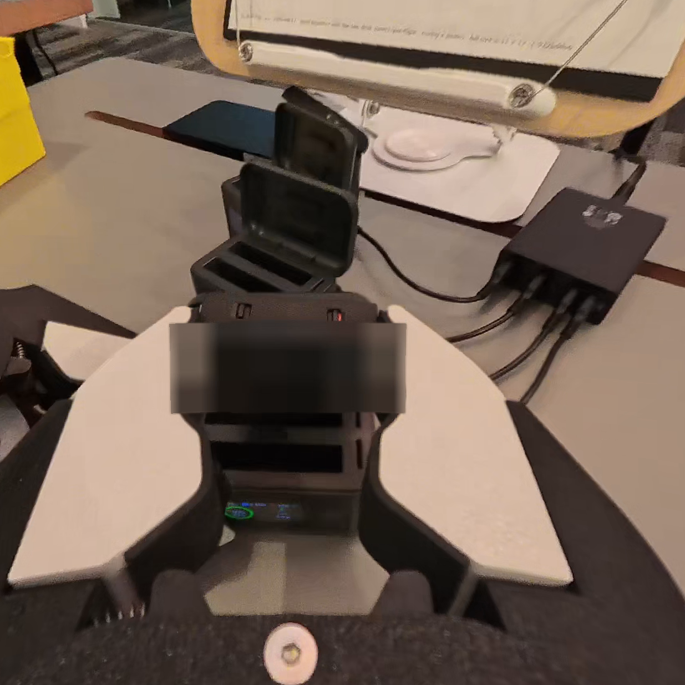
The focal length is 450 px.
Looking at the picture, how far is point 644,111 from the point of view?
0.25 m

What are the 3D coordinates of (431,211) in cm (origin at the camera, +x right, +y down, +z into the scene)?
(6.9, -10.9, 37.7)

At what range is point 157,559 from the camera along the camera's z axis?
0.06 metres

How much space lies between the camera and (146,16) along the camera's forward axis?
11.576ft

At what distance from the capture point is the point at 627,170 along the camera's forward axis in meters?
0.42

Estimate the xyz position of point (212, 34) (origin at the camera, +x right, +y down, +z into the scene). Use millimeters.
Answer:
(-104, -242, 338)

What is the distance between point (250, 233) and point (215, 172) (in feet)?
0.61

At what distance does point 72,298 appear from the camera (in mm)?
291

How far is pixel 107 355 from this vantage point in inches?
6.84

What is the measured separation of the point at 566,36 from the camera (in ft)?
0.83

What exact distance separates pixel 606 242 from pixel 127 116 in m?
0.50

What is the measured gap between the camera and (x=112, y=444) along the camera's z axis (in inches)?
3.00

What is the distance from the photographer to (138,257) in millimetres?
323

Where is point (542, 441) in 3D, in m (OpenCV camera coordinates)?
(0.036, 0.018, 0.087)
